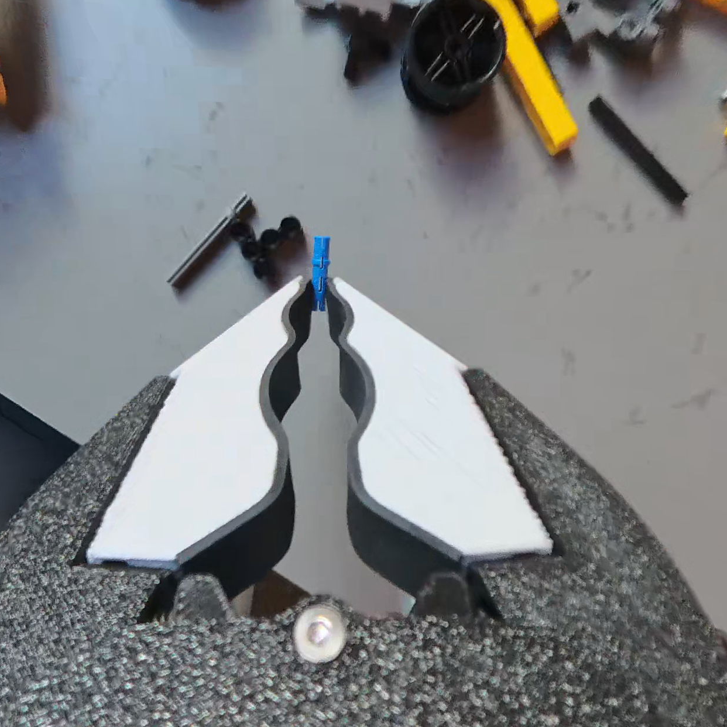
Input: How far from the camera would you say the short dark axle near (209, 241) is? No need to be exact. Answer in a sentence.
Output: The camera is 16 cm from the short dark axle near (209, 241).
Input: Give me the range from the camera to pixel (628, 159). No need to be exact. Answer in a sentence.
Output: I'd estimate 17 cm.
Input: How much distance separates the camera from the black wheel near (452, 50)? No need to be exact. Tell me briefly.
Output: Somewhere near 15 cm.
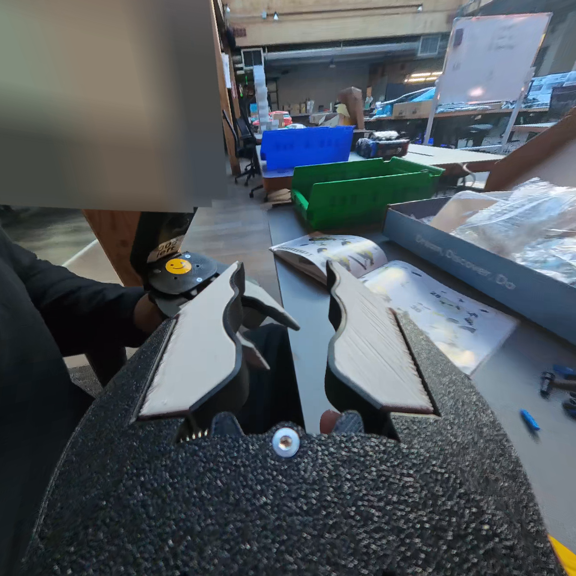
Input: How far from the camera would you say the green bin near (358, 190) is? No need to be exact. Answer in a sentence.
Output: The camera is 50 cm from the green bin near (358, 190).
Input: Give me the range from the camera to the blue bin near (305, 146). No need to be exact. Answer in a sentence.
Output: I'd estimate 75 cm.
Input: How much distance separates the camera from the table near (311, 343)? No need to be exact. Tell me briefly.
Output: Somewhere near 28 cm.
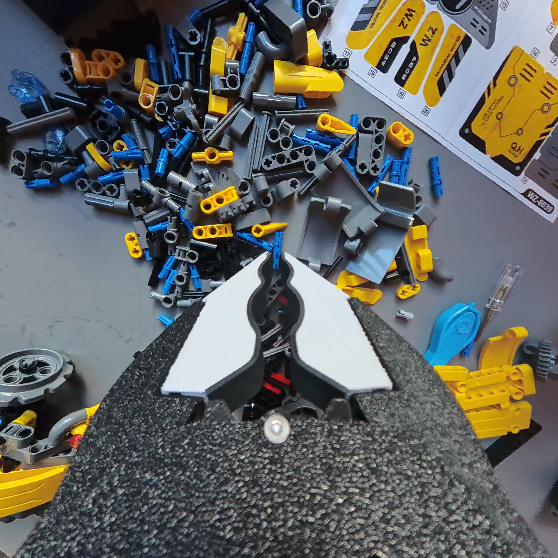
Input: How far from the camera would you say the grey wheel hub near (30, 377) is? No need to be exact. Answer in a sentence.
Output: The camera is 14 cm from the grey wheel hub near (30, 377).
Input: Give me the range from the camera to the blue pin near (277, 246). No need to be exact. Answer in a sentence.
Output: I'd estimate 14 cm.
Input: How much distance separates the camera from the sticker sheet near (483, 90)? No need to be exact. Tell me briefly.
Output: Somewhere near 14 cm.
